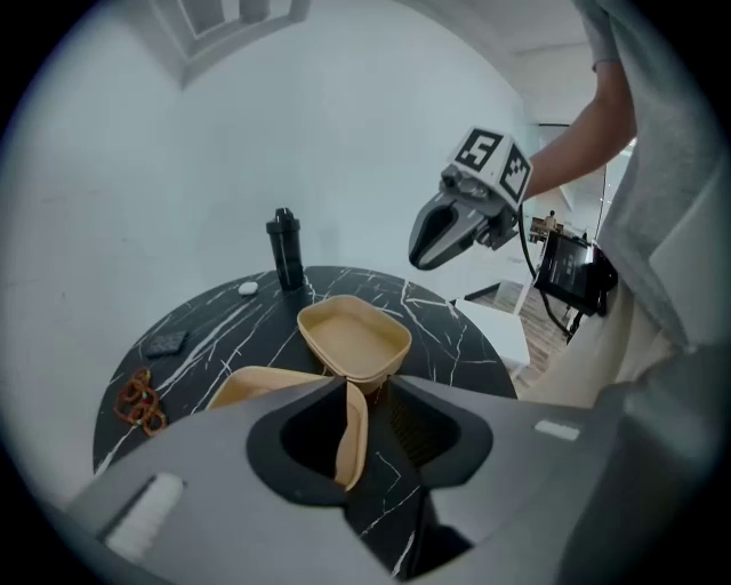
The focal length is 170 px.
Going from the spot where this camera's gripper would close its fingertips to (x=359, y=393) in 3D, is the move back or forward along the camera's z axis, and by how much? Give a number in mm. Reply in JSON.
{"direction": "forward", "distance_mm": 52}

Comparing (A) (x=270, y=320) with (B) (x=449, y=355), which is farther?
(A) (x=270, y=320)

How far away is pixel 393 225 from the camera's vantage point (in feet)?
3.10

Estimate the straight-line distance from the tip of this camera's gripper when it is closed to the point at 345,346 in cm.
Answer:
16.8

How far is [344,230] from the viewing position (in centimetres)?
85.0

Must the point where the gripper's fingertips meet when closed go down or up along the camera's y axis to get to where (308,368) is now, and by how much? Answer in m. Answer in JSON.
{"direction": "down", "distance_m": 0.061}

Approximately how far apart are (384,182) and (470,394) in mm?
958

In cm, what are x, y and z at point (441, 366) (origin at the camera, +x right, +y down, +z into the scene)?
(11.7, 11.4, 24.0)

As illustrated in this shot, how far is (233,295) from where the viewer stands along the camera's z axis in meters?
0.43

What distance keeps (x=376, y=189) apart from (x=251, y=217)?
0.61m

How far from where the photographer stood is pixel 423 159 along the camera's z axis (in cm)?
79.7

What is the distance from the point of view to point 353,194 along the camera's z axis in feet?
2.56

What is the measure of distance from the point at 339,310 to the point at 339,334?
0.156 feet

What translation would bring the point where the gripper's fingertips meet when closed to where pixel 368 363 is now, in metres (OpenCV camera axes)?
(-0.003, 0.052, 0.131)

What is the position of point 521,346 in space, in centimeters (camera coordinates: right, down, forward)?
(74.9, 26.4, 63.8)

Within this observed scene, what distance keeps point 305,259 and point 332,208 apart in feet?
0.94

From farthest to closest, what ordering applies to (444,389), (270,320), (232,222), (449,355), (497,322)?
(497,322), (232,222), (270,320), (449,355), (444,389)

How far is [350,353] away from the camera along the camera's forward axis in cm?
25.8

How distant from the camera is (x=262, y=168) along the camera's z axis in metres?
0.56

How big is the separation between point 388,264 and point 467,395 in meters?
1.02

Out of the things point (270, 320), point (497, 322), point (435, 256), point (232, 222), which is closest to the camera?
point (435, 256)

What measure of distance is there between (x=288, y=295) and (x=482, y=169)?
0.46 meters

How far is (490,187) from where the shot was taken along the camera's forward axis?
148mm

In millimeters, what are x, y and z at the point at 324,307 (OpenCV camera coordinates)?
(-71, 29, 299)

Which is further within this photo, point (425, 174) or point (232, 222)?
point (425, 174)

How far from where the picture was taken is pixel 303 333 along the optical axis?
0.789 ft

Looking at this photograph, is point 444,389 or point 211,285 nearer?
point 444,389
